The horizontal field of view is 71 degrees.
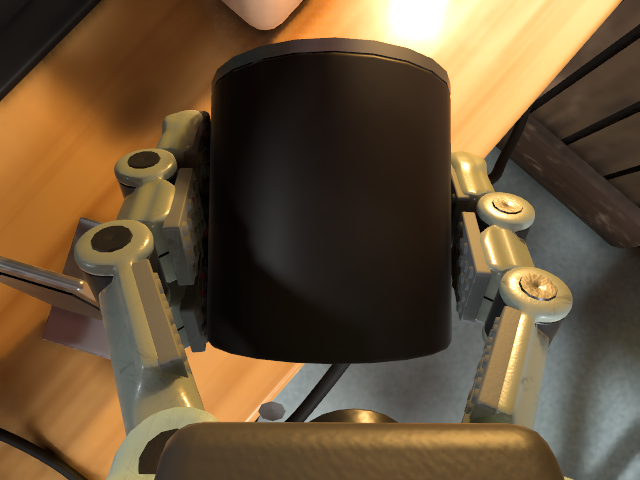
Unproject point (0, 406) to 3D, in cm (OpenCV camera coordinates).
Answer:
(-19.8, 10.3, 27.8)

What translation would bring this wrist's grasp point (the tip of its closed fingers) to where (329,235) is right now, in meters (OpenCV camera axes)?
(-0.001, 0.017, -0.046)

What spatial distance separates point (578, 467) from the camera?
1.015m

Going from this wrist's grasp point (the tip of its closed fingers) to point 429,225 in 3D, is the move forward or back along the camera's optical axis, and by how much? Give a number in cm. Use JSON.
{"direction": "back", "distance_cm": 3.6}

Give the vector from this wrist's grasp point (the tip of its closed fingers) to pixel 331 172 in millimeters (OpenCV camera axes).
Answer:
(0, 3, -45)

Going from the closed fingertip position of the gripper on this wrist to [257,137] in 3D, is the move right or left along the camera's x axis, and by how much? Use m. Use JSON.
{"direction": "left", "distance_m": 0.018}

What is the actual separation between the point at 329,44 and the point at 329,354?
0.069m

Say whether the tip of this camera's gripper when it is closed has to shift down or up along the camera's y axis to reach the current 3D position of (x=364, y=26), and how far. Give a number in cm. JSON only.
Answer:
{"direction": "up", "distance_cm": 12.1}

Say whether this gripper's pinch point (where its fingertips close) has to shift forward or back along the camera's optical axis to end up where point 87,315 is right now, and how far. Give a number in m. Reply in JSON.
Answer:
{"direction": "forward", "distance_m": 0.116}

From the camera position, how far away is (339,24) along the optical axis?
29.1cm

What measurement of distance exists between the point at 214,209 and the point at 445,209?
6.0 cm

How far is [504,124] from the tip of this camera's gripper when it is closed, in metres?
0.193

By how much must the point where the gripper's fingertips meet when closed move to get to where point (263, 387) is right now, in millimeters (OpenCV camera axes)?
(-38, 110, 135)

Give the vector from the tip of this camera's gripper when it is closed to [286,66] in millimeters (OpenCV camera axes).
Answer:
(-11, -22, -42)

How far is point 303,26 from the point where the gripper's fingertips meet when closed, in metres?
0.190

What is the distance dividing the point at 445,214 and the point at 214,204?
60 mm

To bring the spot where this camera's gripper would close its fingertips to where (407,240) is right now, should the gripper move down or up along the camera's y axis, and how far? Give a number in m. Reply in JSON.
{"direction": "down", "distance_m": 0.018}

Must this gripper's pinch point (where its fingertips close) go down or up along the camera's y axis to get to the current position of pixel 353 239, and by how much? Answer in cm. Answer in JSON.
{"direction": "down", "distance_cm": 1.8}

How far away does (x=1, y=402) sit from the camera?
278 millimetres

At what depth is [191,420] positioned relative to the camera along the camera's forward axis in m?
0.061
